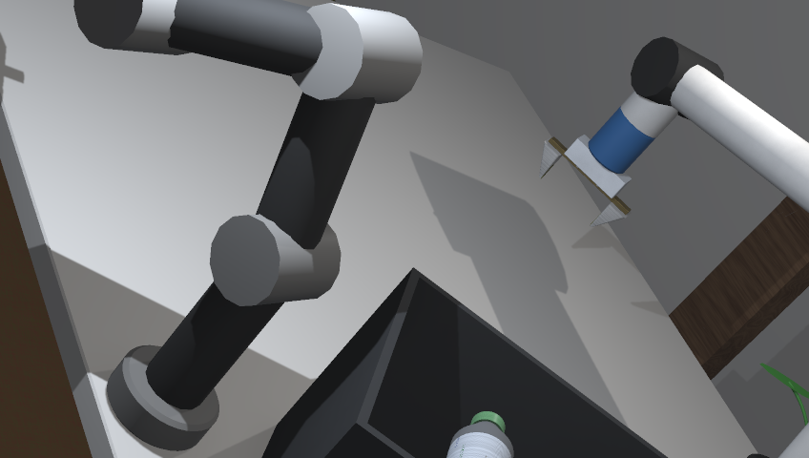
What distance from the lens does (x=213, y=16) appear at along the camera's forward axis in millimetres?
1155

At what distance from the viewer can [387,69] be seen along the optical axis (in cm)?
117.5

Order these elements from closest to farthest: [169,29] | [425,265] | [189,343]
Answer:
[169,29] < [189,343] < [425,265]

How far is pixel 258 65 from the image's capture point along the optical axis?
3.873ft

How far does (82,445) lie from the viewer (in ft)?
7.706

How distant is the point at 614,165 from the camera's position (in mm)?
1833

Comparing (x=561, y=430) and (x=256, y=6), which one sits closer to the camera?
(x=256, y=6)

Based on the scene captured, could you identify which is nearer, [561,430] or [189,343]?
[189,343]

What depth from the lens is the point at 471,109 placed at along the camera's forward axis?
2336 mm

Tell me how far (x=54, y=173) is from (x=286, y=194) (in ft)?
1.296

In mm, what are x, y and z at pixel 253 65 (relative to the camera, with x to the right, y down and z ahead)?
(-118, -128, 1182)

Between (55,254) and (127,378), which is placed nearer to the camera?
(127,378)

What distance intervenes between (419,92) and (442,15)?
5.741 feet

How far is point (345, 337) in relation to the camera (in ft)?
5.325

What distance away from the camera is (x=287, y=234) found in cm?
121.6

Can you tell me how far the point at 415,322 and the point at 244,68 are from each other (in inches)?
27.47

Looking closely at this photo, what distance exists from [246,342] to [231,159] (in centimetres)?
51.5

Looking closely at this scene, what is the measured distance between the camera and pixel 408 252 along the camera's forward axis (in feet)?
6.094

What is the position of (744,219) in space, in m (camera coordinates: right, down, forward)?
(0.809, -0.022, 3.601)

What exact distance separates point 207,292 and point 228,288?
45mm

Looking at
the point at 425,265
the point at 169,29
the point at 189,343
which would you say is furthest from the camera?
the point at 425,265

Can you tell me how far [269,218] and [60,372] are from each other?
132.4 centimetres

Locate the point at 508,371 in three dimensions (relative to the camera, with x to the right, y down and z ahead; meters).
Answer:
(0.093, 0.128, 1.357)
